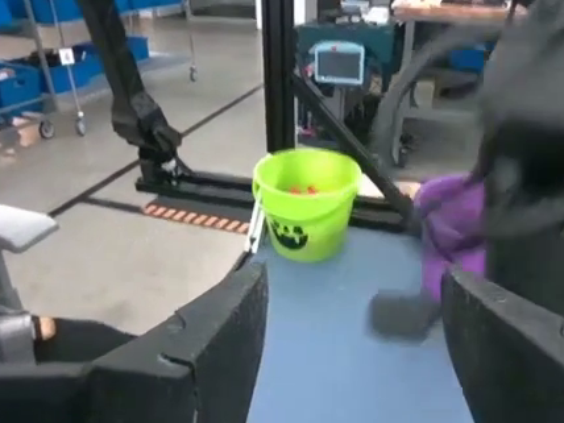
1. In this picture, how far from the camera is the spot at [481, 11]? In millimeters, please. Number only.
2296
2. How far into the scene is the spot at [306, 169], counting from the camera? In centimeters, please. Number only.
65.0
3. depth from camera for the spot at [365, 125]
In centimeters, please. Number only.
302.9
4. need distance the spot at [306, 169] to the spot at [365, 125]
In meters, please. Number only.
2.507
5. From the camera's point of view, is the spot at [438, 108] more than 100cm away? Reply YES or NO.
YES
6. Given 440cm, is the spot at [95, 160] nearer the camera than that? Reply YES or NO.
YES
